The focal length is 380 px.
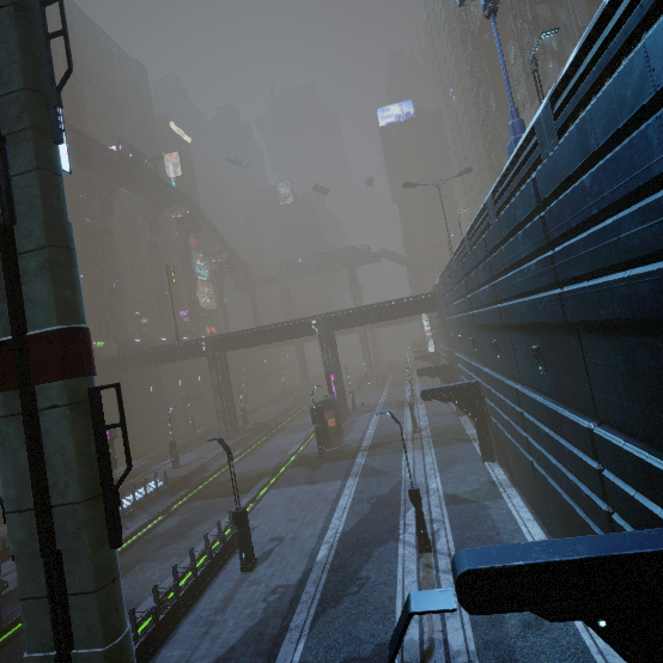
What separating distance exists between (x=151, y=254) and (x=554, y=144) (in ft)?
227

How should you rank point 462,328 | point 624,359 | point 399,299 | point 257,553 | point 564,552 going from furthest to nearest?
point 399,299, point 462,328, point 257,553, point 624,359, point 564,552

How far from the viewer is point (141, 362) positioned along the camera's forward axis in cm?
4694

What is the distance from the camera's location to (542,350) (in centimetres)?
1117

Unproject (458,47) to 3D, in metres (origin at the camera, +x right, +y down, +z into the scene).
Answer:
(23.91, -53.22, 68.11)

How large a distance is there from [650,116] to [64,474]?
1204cm

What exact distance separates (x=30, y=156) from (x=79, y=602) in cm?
951

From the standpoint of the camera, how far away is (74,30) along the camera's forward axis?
221ft

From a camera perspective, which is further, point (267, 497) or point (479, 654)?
point (267, 497)

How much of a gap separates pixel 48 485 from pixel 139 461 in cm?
4007

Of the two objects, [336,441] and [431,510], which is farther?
[336,441]

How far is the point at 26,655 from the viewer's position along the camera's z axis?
863 centimetres

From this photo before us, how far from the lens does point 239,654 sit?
488 inches

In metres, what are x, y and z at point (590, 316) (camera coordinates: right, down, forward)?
(5.17, -0.31, 7.35)

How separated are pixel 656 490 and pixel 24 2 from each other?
1629 centimetres

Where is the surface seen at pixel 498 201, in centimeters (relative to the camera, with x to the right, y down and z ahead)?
(601, -467, 1324)

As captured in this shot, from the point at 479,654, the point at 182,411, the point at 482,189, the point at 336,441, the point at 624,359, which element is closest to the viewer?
the point at 624,359

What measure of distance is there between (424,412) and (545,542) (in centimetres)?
3429

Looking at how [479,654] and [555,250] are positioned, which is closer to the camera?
[555,250]

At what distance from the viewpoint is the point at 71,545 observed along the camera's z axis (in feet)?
27.5

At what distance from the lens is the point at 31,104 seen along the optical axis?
28.2 feet

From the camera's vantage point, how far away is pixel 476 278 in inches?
688

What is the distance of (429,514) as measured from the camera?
1846 centimetres
